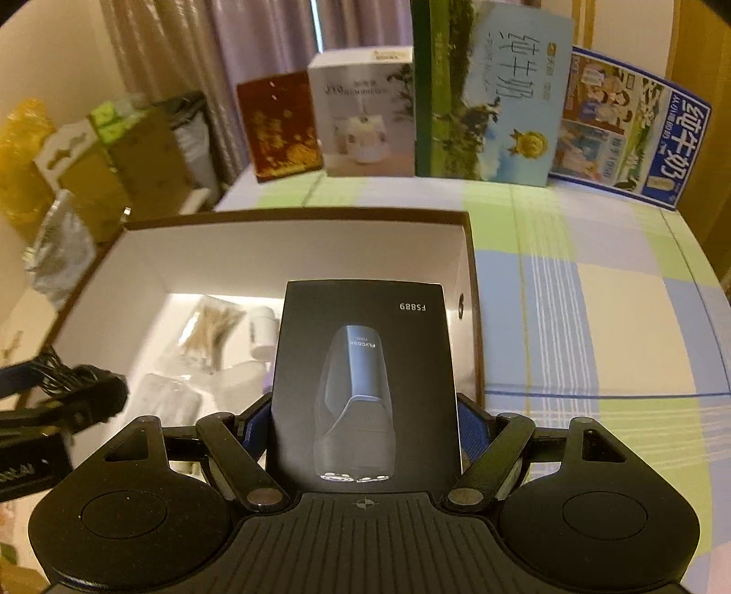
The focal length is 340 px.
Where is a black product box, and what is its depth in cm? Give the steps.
Location: (364, 403)
Endpoints: (273, 385), (454, 387)
Size in pixels = sqrt((454 - 273)^2 + (387 - 385)^2) = 181 px
True size: about 6.9 cm
Distance = focal length * true size / size in pixels = 340 * 6.9 / 181 = 13.0 cm
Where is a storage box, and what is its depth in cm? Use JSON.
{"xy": [361, 87], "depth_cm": 36.7}
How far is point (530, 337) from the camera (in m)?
0.302
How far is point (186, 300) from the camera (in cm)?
36.4
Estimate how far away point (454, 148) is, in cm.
42.3
